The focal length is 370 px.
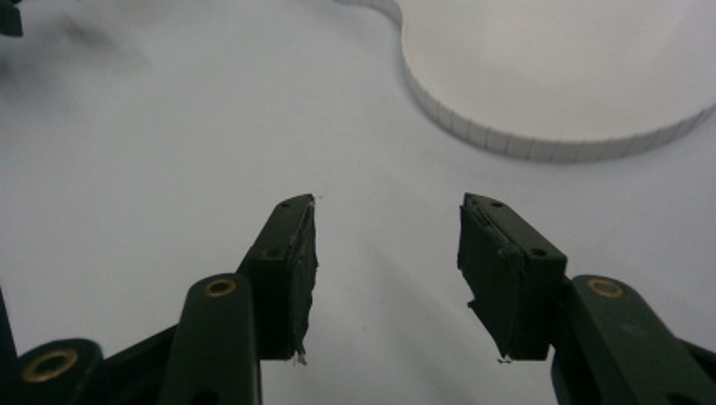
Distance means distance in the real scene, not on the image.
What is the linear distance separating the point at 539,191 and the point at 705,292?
2.72 inches

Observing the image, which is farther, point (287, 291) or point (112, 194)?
point (112, 194)

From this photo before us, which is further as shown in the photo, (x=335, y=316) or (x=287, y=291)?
(x=335, y=316)

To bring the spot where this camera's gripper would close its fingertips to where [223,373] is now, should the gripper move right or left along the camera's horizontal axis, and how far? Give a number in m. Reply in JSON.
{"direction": "left", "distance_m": 0.027}

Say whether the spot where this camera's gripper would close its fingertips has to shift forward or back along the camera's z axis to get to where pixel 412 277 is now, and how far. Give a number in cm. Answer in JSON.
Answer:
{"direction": "forward", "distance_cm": 5.2}

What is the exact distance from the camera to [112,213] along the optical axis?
219 mm

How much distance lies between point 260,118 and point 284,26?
8.9 cm

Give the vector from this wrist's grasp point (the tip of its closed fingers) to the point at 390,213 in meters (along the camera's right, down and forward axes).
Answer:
(0.008, -0.001, 0.069)

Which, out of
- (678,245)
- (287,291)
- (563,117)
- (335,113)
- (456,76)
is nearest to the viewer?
(287,291)

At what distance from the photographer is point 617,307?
6.1 centimetres

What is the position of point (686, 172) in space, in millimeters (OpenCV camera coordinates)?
(145, -13, 161)

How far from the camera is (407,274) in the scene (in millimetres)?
165

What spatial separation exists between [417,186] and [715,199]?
0.124 m

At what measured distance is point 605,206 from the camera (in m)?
0.161

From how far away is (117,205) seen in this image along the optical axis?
22.1 cm

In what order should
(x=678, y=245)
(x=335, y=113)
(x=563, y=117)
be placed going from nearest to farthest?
1. (x=678, y=245)
2. (x=563, y=117)
3. (x=335, y=113)

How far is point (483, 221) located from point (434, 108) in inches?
4.79

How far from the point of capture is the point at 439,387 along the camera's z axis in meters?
0.141

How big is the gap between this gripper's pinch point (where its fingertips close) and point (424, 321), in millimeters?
63

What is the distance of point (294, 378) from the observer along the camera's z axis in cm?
15.4

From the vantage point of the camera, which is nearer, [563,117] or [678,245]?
[678,245]

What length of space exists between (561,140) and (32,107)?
1.223ft

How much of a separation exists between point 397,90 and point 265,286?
0.572ft

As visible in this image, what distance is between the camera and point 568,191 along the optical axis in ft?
0.551

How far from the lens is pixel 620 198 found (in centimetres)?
16.1

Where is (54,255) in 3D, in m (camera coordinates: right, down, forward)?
(-0.176, 0.031, 0.212)

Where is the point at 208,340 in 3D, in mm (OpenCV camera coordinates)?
(-23, 21, 55)
